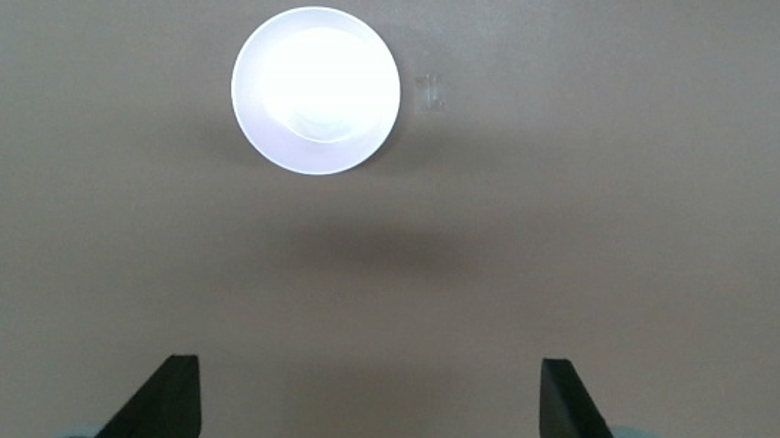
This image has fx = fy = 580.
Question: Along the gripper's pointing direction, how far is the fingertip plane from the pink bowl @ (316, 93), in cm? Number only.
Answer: 29.3

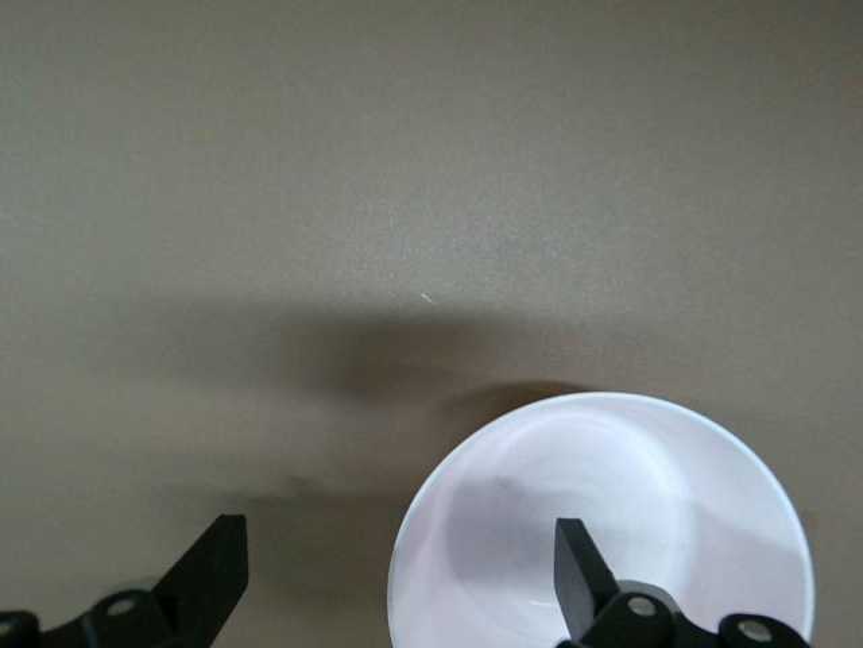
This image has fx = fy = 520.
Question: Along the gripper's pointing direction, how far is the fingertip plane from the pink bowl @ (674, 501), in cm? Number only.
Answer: 2.2

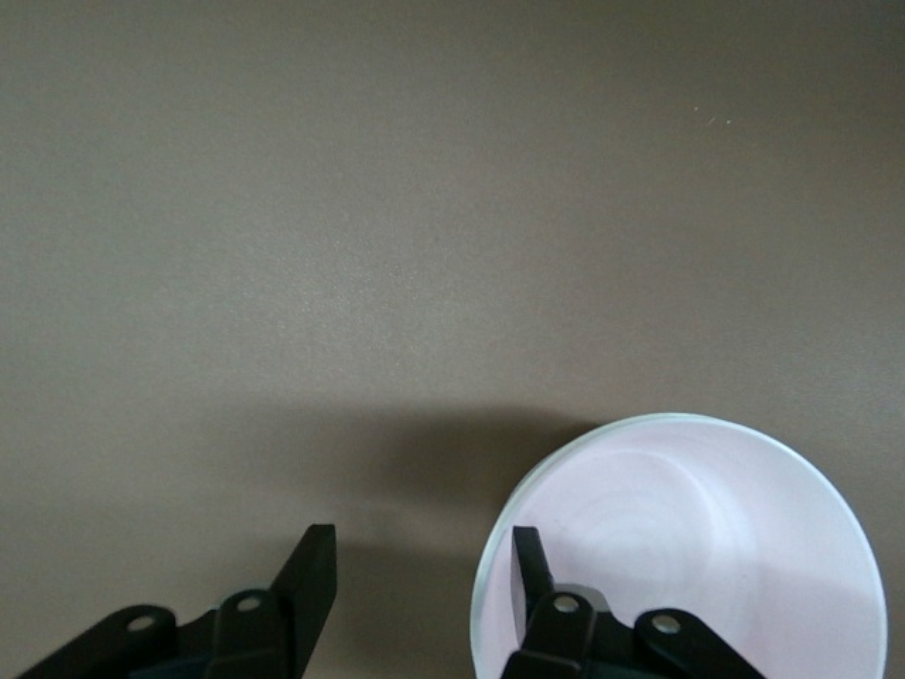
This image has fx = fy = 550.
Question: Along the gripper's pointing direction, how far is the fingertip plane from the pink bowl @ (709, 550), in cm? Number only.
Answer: 3.1

